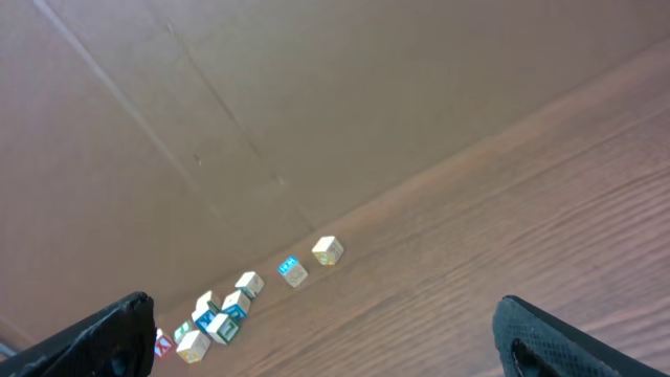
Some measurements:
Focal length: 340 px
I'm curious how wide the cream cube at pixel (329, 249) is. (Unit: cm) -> 4.1
